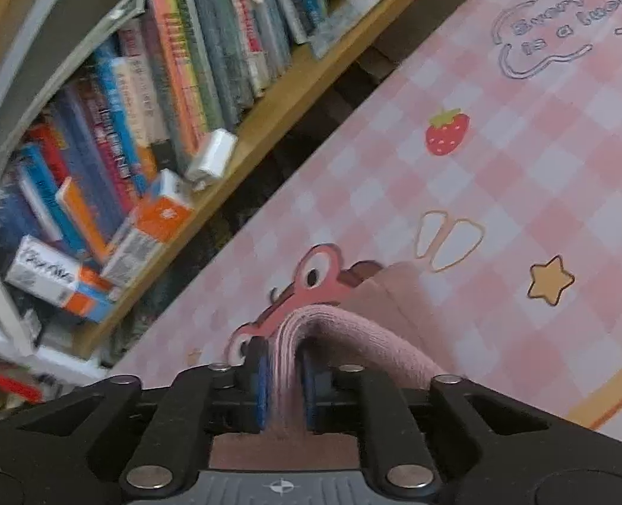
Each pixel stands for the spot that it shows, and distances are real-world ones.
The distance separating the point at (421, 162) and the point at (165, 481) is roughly 28.0 centimeters.
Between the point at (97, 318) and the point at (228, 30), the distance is 39.5 centimeters.
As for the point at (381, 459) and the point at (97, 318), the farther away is the point at (97, 318).
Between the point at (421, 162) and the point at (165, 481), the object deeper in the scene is the point at (421, 162).
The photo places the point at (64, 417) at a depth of 7.0 centimeters.
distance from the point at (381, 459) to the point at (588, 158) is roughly 21.4 centimeters
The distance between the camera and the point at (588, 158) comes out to 20.2 centimeters.
